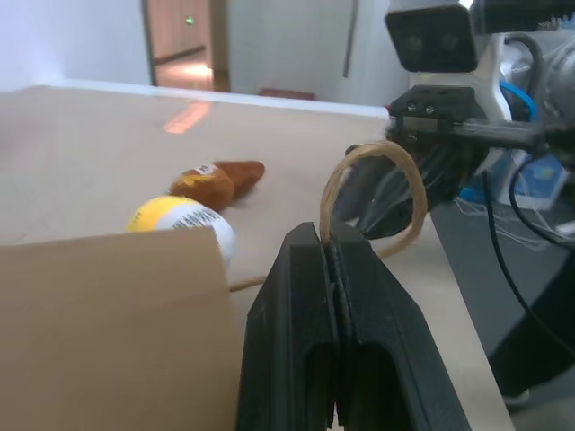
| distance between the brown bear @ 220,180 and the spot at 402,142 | 19 centimetres |
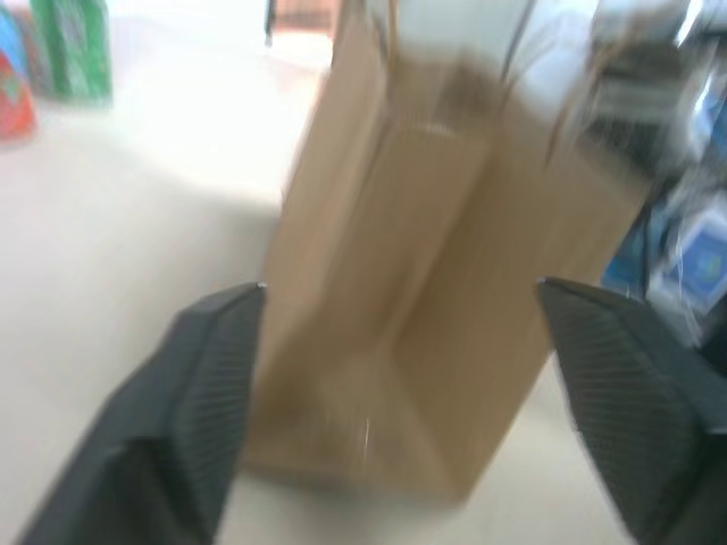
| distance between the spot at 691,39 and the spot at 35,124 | 42 centimetres |
